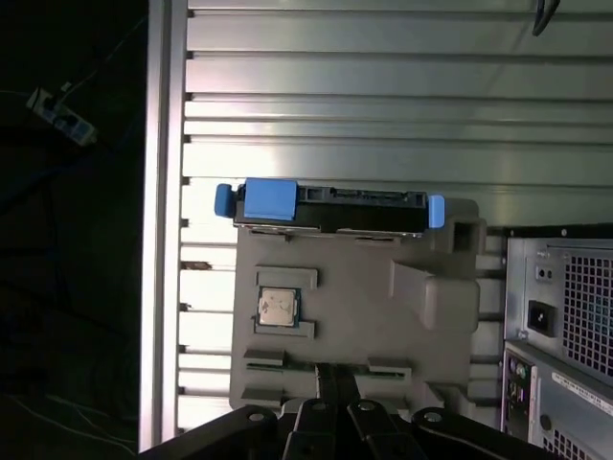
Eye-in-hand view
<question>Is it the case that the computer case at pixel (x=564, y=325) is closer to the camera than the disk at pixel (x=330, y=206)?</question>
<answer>Nope.</answer>
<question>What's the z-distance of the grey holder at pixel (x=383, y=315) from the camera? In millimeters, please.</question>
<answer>About 346 millimeters.</answer>
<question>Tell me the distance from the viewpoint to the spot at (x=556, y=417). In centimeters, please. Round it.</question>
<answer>It's roughly 26 centimeters from the lens.</answer>
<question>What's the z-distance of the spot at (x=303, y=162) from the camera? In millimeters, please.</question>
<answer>354 millimeters, roughly.</answer>
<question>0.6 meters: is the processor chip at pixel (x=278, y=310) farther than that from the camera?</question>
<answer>Nope.</answer>
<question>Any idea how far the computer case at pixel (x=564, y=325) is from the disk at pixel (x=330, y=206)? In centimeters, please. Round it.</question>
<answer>roughly 21 centimeters</answer>
